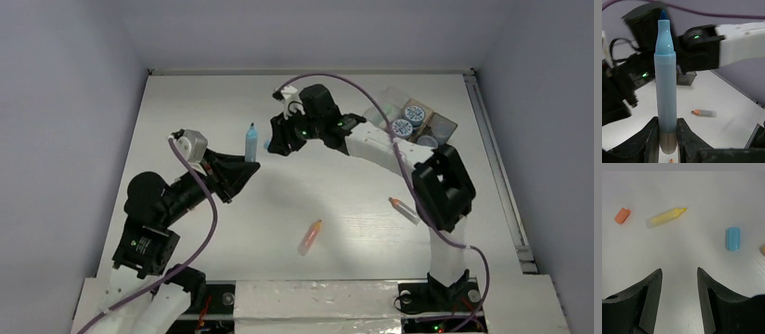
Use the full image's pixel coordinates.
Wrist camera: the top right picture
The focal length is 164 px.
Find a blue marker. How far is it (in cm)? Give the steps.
Position in the image: (664, 83)
Edge pixels: (655, 83), (676, 82)
Size in the image = √((676 − 655)² + (83 − 82)²) = 21 px
Actual size ≈ 1.3 cm
Distance = focal length × actual size ÷ size in the image = 164 × 1.3 ÷ 21 = 10.2 cm
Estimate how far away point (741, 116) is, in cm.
67.7
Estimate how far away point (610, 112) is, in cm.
29.9
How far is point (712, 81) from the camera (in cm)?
78.6
